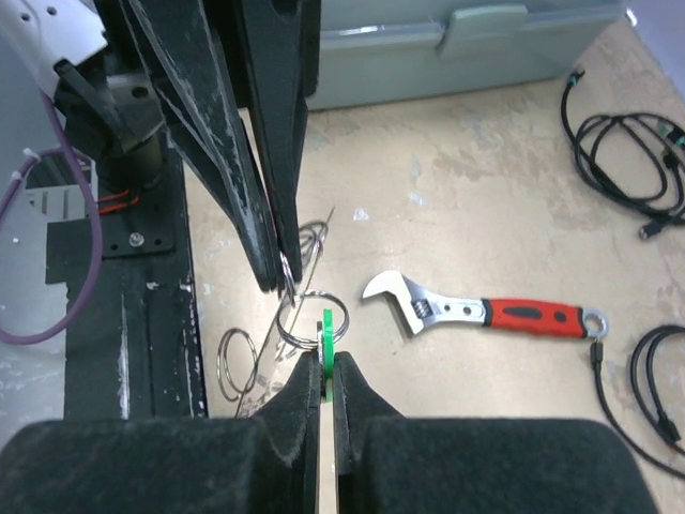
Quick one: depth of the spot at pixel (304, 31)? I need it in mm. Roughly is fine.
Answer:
161 millimetres.
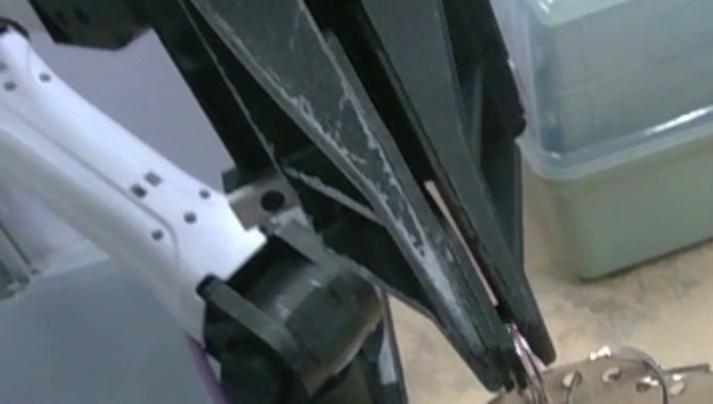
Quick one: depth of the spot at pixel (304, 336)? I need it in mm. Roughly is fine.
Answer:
440 millimetres.
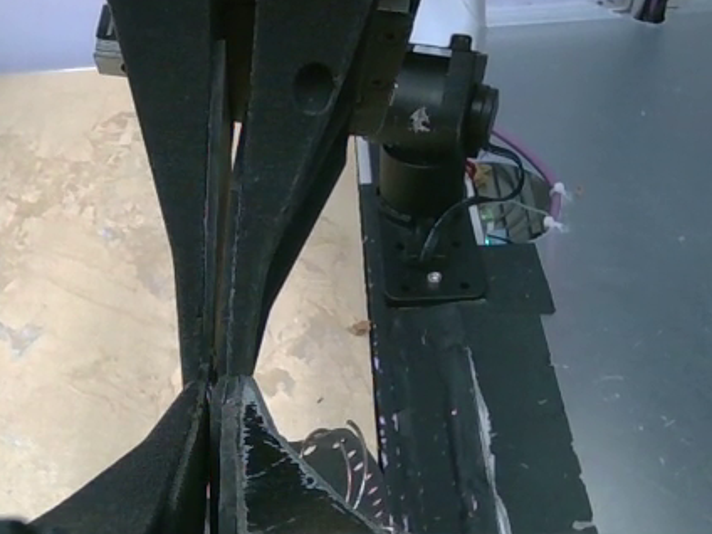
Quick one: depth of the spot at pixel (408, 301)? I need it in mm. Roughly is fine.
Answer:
513 millimetres.
